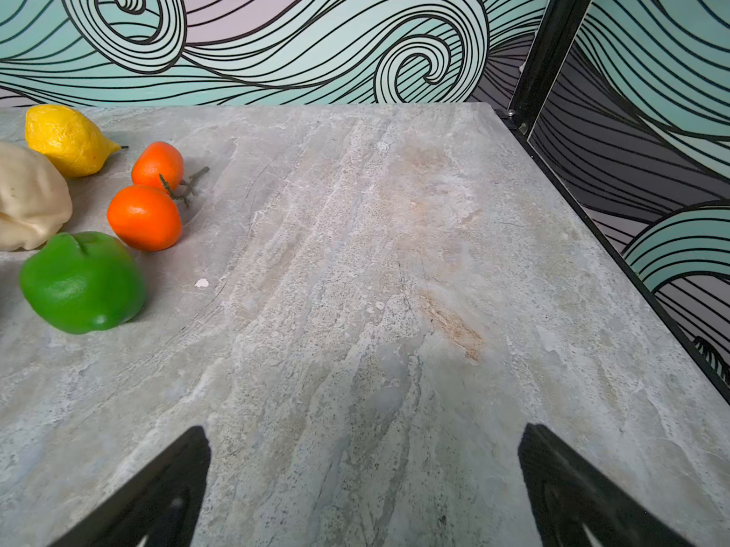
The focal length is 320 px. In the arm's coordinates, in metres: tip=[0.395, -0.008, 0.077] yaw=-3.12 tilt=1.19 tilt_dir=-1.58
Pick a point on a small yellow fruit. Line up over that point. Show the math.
Small yellow fruit: at (63, 135)
Going straight down, the gripper lands at: (349, 486)
Error right in the picture ≈ -0.232 m
Error up in the picture ≈ 0.212 m
Picture right, in the arm's axes = (cos(yaw), sin(yaw)) = (cos(-3.12), sin(-3.12)) = (-1.000, -0.022)
Picture up, in the arm's axes = (-sin(yaw), cos(yaw)) = (0.022, -1.000)
Move = error right × picture right + error up × picture up = -0.232 × (-1.000, -0.022) + 0.212 × (0.022, -1.000) = (0.237, -0.207) m
New position = tip + move = (0.395, -0.008) + (0.237, -0.207) = (0.632, -0.215) m
Length of the move = √(0.237² + (-0.207)²) = 0.315 m
Lined up before moving (within 0.02 m)? 0.315 ≥ 0.02, so no
